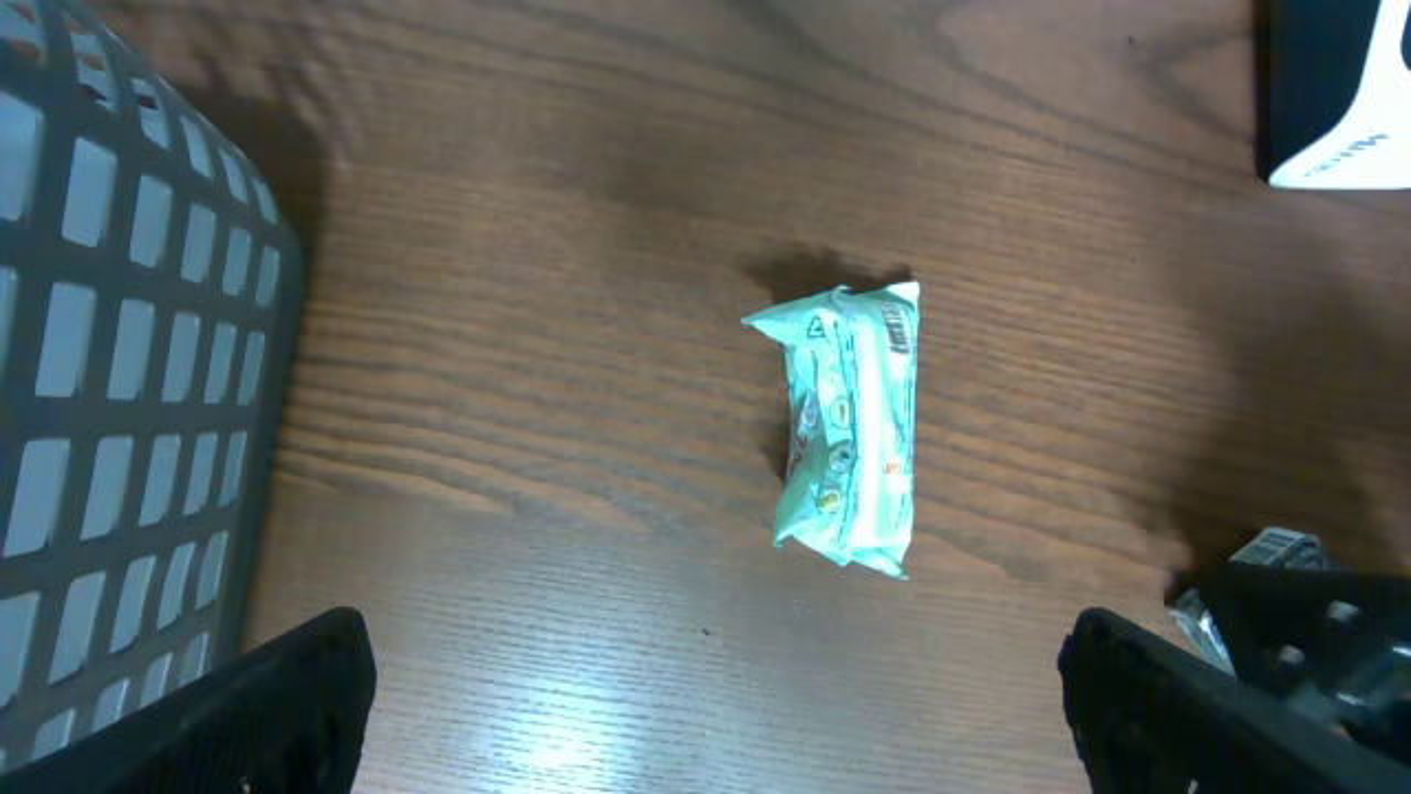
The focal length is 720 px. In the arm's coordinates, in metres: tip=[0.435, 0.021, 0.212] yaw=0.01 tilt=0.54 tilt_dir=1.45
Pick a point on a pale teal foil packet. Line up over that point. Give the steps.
Pale teal foil packet: pixel (845, 331)
Where the gripper would land: (668, 516)
Gap right in the picture ≈ 0.068 m
Gap up in the picture ≈ 0.076 m
Picture right, in the arm's axes = (cos(yaw), sin(yaw)) = (cos(0.01), sin(0.01)) = (1.000, 0.010)
Picture up, in the arm's axes = (-sin(yaw), cos(yaw)) = (-0.010, 1.000)
Move = gap right * picture right + gap up * picture up = 0.068 * (1.000, 0.010) + 0.076 * (-0.010, 1.000) = (0.067, 0.077) m
New position = tip + move = (0.435, 0.021) + (0.067, 0.077) = (0.502, 0.098) m
Length of the move = sqrt(0.067^2 + 0.077^2) = 0.102 m
Already lined up (within 0.02 m)? 0.102 >= 0.02, so no
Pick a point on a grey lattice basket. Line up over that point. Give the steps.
Grey lattice basket: pixel (148, 252)
Where the gripper would land: (668, 516)
Gap right in the picture ≈ -0.141 m
Gap up in the picture ≈ 0.078 m
Picture right, in the arm's axes = (cos(yaw), sin(yaw)) = (cos(0.01), sin(0.01)) = (1.000, 0.010)
Picture up, in the arm's axes = (-sin(yaw), cos(yaw)) = (-0.010, 1.000)
Move = gap right * picture right + gap up * picture up = -0.141 * (1.000, 0.010) + 0.078 * (-0.010, 1.000) = (-0.142, 0.077) m
New position = tip + move = (0.435, 0.021) + (-0.142, 0.077) = (0.293, 0.098) m
Length of the move = sqrt((-0.142)^2 + 0.077^2) = 0.162 m
Already lined up (within 0.02 m)? 0.162 >= 0.02, so no
